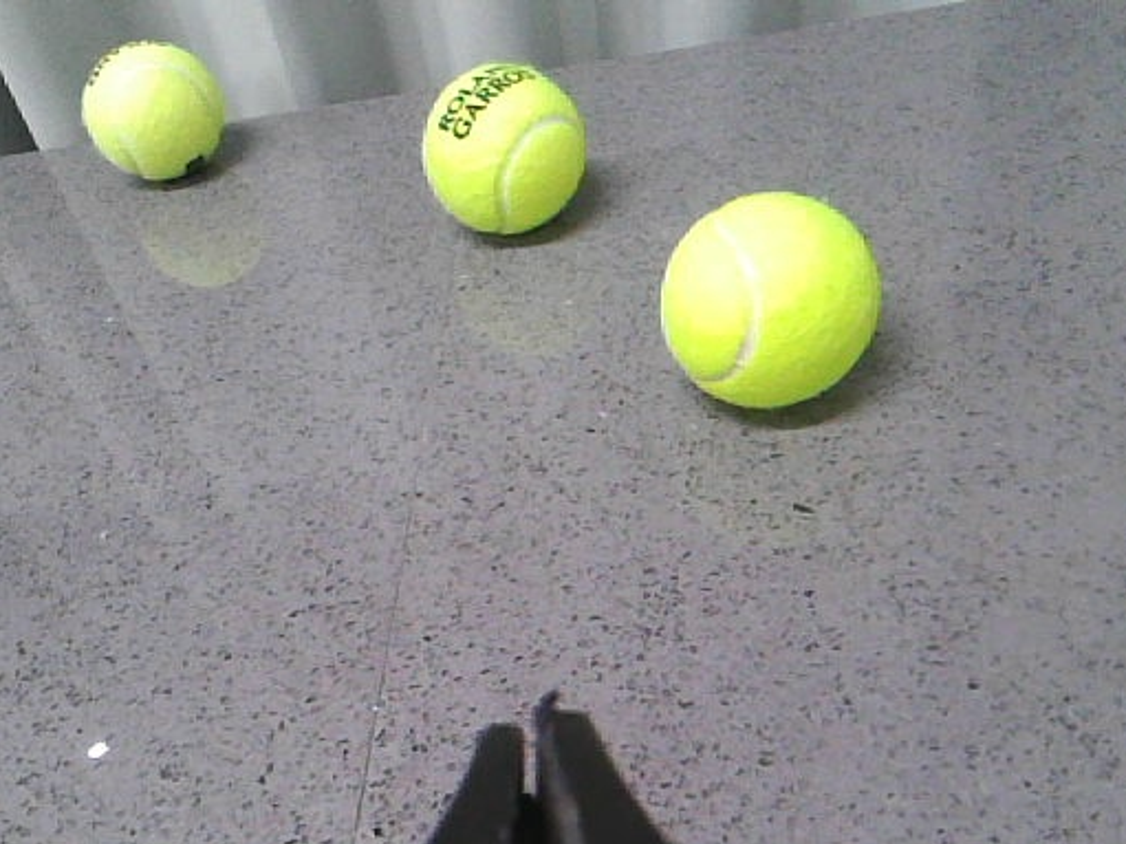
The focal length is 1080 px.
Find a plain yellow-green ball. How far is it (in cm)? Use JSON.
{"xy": [772, 287], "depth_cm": 31.8}
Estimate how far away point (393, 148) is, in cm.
55.6
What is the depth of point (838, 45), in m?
0.553
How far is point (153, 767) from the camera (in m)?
0.296
